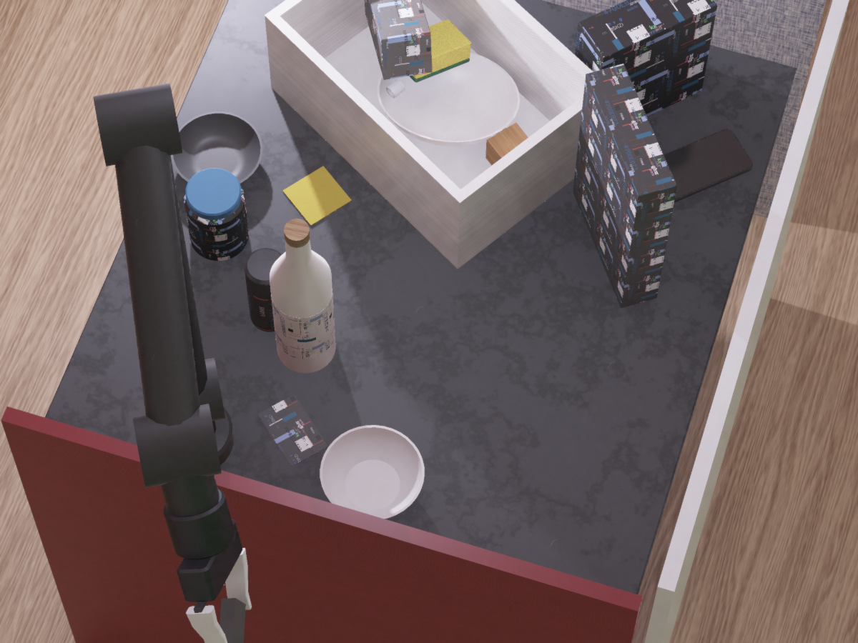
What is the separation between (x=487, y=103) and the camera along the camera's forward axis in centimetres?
336.6

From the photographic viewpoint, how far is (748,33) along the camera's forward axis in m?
3.645

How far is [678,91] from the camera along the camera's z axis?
3.361 meters

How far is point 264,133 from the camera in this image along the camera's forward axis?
3.360m

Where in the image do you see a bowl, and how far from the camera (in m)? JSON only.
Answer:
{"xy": [372, 471], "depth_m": 3.121}

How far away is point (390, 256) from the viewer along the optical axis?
3.271 metres

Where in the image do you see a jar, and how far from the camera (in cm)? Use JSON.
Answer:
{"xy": [216, 214], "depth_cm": 316.3}

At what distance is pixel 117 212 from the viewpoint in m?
4.059

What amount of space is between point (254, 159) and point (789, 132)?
94.3 centimetres

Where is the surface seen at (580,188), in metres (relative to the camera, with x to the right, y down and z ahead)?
(0.199, -0.174, 3.271)

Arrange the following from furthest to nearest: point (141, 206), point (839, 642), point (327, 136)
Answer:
point (839, 642), point (327, 136), point (141, 206)

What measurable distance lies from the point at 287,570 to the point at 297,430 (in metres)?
0.178

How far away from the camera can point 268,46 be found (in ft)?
10.846

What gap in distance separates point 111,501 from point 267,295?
0.327 metres

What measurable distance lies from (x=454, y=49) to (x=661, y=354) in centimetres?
50.2

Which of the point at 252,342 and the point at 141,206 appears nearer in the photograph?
the point at 141,206

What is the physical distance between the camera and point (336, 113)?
128.39 inches

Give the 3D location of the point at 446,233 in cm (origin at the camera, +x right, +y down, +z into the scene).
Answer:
(2.3, -11.4, 321.4)

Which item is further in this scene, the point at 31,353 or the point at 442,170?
the point at 31,353
